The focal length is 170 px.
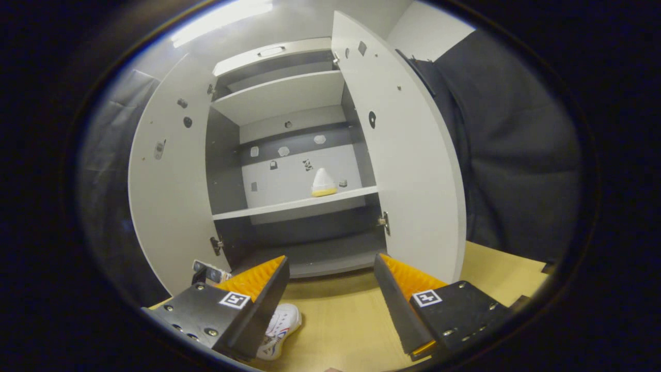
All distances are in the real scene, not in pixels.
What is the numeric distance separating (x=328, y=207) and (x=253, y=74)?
2.381ft

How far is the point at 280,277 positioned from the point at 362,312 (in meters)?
0.346

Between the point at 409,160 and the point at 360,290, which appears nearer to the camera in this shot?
the point at 409,160

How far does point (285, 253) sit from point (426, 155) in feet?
1.746

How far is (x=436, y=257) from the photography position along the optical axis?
0.180 meters

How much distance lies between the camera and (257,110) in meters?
0.575

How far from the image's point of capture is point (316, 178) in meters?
0.420

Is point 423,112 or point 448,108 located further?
point 448,108

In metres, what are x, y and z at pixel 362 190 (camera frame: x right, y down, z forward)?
(0.074, 0.001, 0.384)

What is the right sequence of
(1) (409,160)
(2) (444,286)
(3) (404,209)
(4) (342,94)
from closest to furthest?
(2) (444,286) → (1) (409,160) → (3) (404,209) → (4) (342,94)

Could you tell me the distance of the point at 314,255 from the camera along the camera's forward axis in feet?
1.544

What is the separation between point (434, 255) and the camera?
18.4 cm

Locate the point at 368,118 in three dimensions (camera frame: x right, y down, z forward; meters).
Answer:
(0.084, -0.180, 0.330)

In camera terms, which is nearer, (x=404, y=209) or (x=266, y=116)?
(x=404, y=209)

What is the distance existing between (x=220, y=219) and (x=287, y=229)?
0.923 feet

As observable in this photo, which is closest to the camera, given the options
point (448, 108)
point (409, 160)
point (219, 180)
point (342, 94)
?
point (409, 160)

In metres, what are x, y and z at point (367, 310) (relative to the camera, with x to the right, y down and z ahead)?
(0.092, 0.343, 0.300)

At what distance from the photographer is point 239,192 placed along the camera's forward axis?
604 mm

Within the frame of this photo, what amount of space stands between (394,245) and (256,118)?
77.0cm

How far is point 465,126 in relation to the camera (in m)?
0.712

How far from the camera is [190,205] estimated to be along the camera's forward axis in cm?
29.5

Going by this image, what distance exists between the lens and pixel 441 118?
0.461 ft

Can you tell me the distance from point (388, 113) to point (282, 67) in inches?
22.97
